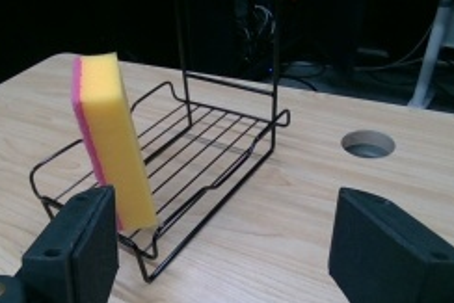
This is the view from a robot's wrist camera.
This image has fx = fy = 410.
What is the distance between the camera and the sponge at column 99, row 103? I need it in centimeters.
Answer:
I'd estimate 23.0 centimeters.
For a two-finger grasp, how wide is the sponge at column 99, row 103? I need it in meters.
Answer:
Around 0.030 meters, I'd say.
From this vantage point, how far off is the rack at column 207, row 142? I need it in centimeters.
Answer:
I'd estimate 43.9 centimeters.
